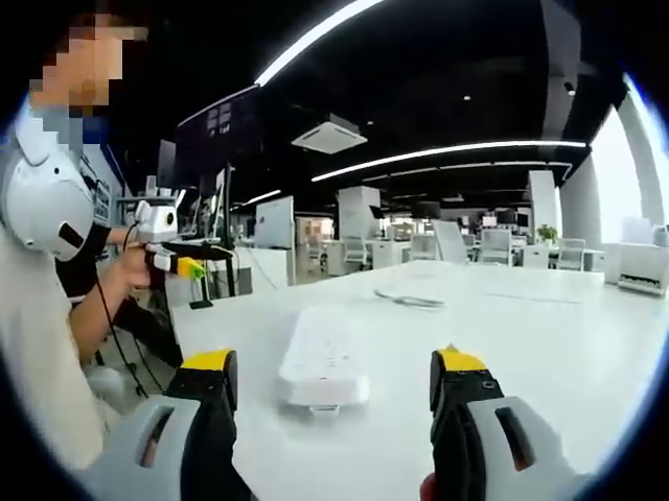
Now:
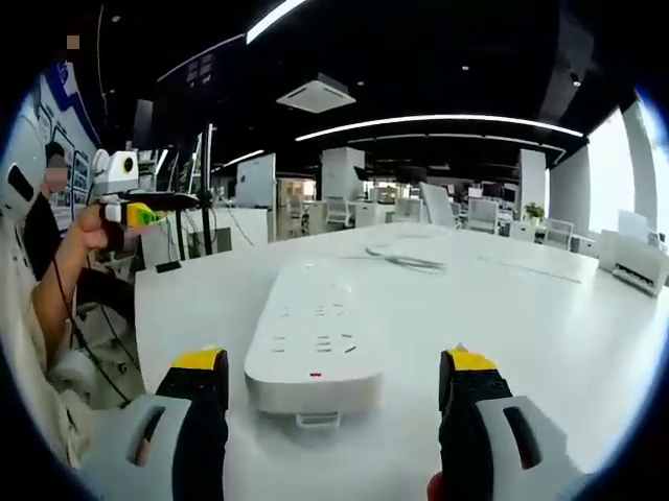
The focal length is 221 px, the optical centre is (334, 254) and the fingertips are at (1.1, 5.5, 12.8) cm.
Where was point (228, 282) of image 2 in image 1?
[257, 321]
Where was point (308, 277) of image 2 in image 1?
[325, 317]
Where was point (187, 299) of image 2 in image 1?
[223, 333]
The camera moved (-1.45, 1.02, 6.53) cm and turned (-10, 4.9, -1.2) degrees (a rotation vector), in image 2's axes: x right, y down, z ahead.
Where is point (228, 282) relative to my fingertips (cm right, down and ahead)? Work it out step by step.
In image 1: (257, 321)
Lens distortion: small
With the camera's turn undone = (257, 321) rotated by (10, -4.9, 1.2) degrees = (237, 280)
Parallax in x = 237 - 228 = 9 px, too small to triangulate
Estimated depth ≈ 29.2 cm
Right of the camera ≈ -15.3 cm
Down from the camera ≈ 4.1 cm
Offset = (right, down, depth) - fingertips = (-15.3, 4.1, 29.2) - (1.1, 5.5, 12.8) = (-16.4, -1.4, 16.4) cm
Would the fingertips close on that exact spot? no
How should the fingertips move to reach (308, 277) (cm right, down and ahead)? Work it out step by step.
In image 1: (325, 317)
Lens distortion: small
With the camera's turn undone = (325, 317) rotated by (10, -4.9, 1.2) degrees = (306, 277)
Parallax in x = 306 - 308 = -2 px, too small to triangulate
Estimated depth ≈ 22.1 cm
Right of the camera = (x - centre x) · depth / focal length = (308 - 334) · 22.1 / 221 = -2.6 cm
Down from the camera = (y - centre y) · depth / focal length = (277 - 254) · 22.1 / 221 = 2.3 cm
Offset = (right, down, depth) - fingertips = (-2.6, 2.3, 22.1) - (1.1, 5.5, 12.8) = (-3.7, -3.2, 9.3) cm
Would the fingertips close on that exact spot? no
